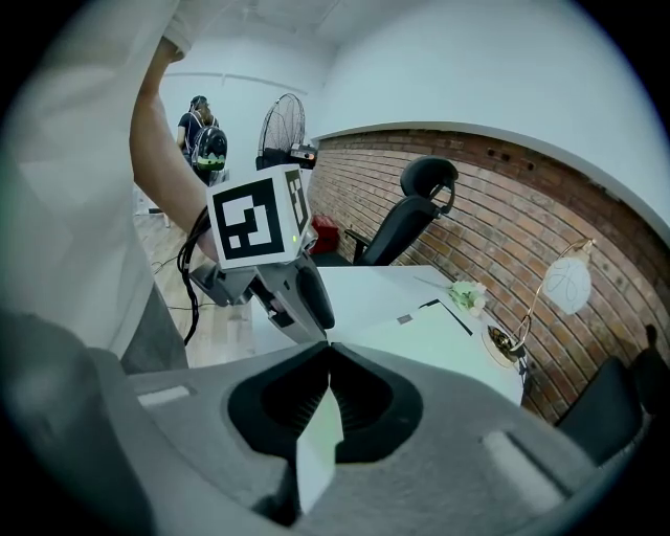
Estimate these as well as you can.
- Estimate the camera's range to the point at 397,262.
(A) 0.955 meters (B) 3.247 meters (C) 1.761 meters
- A
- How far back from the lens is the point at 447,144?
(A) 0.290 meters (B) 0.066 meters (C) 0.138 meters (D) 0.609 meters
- D
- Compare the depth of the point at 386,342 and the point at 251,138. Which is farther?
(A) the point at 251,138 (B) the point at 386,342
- A
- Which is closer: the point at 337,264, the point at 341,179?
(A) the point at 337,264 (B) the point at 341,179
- A
